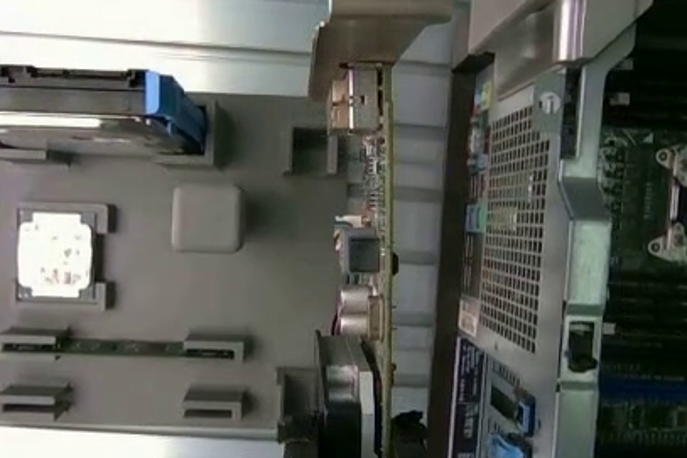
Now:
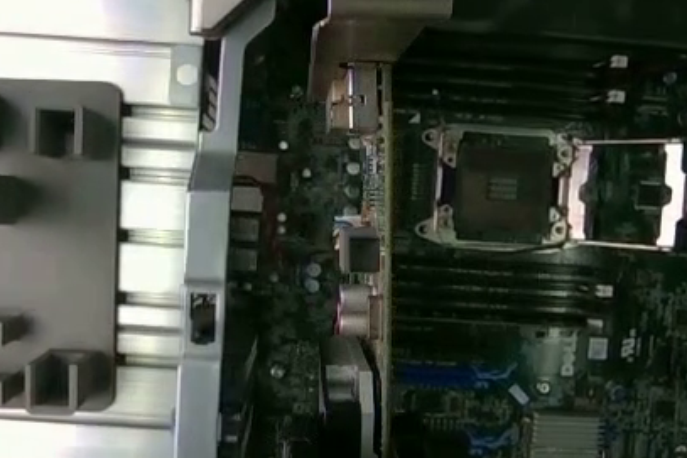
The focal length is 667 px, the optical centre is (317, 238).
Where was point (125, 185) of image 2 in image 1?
[350, 202]
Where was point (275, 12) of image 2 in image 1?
[634, 41]
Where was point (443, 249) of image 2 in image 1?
[673, 266]
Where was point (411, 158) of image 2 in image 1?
[645, 177]
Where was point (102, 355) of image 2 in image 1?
hidden
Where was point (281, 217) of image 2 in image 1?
hidden
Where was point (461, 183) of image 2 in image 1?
out of view
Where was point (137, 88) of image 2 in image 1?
hidden
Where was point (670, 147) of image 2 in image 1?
out of view
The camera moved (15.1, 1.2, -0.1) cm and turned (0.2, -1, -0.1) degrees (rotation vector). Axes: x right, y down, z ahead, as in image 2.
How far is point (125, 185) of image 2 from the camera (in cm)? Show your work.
Match in image 1: (350, 202)
Lens distortion: small
Corrected for the turn = (350, 202) rotated by (-0.2, 1, 0.1) degrees = (362, 204)
Shift in x = 362 - 125 = 237 px
Pixels from centre = 362 - 317 = 45 px
Depth = (focal length · move right - pixels from centre · move ahead) / shift = (667 · 15.1 - 45 · (-0.1)) / 237 = (10071.7 - (-4.5)) / 237 = 10076.2 / 237 = 42.5 cm
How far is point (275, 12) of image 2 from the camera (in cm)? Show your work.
Match in image 1: (634, 41)
Lens distortion: small
Corrected for the turn = (634, 41) rotated by (-0.2, 1, 0.1) degrees = (648, 42)
Shift in x = 648 - 275 = 373 px
Pixels from centre = 648 - 317 = 331 px
Depth = (focal length · move right - pixels from centre · move ahead) / shift = (667 · 15.1 - 331 · (-0.1)) / 373 = (10071.7 - (-33.1)) / 373 = 10104.8 / 373 = 27.1 cm
